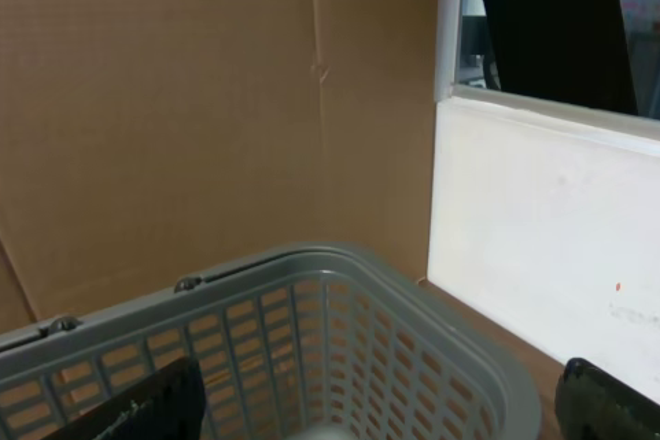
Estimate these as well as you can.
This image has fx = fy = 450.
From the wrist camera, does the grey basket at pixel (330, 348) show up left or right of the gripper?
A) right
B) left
B) left
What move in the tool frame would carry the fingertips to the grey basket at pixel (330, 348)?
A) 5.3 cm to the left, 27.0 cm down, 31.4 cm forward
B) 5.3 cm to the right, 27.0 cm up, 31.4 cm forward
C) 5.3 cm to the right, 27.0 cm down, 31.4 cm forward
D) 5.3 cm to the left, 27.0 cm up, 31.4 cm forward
A) 5.3 cm to the left, 27.0 cm down, 31.4 cm forward
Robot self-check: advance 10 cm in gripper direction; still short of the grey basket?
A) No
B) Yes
B) Yes
